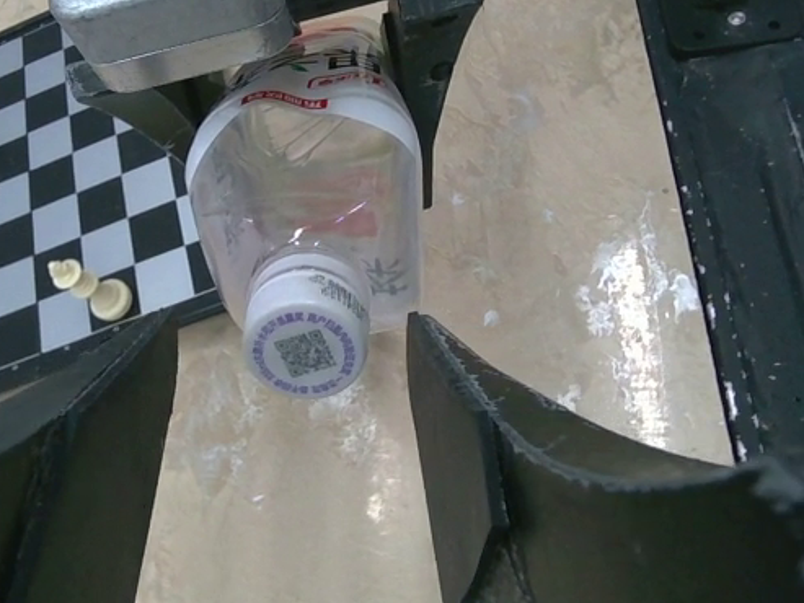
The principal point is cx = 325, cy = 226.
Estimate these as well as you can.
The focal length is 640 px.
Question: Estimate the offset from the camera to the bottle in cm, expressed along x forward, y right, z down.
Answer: (18.1, -0.6, -1.6)

